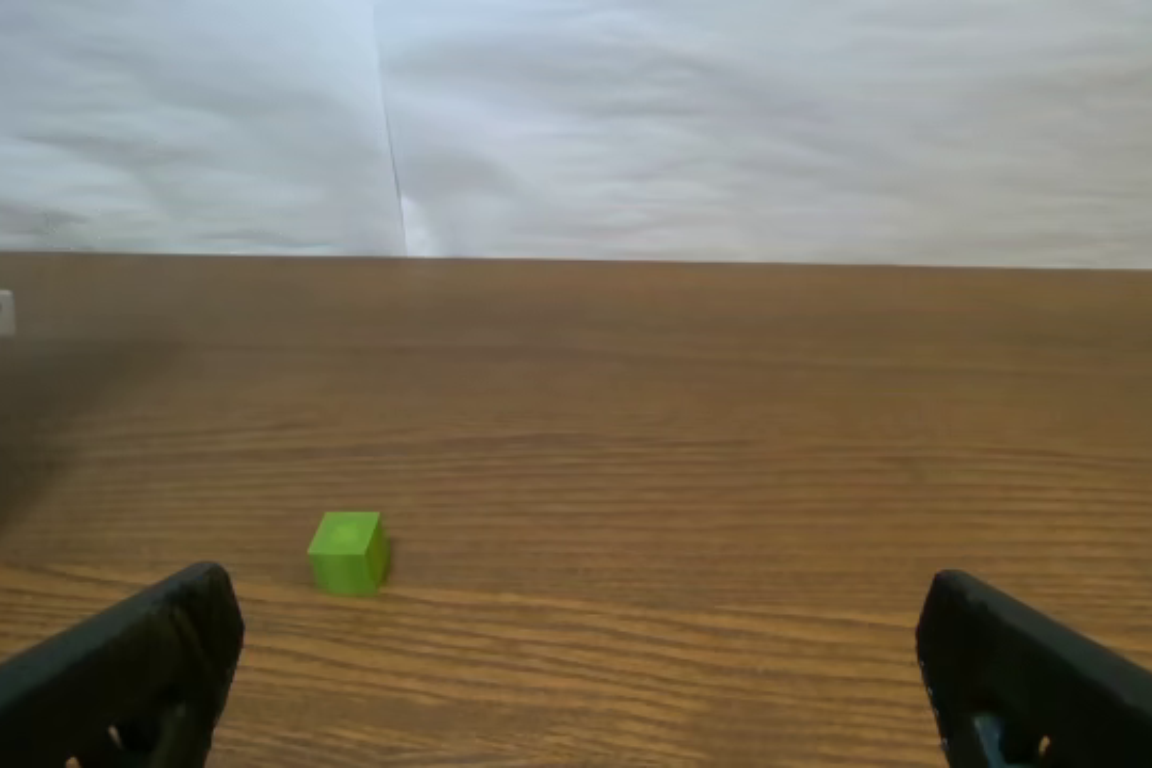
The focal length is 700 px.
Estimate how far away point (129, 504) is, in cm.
37.5
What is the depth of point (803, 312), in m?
0.54
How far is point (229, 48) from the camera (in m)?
0.58
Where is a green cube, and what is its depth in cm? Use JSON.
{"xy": [348, 551], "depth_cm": 30.5}
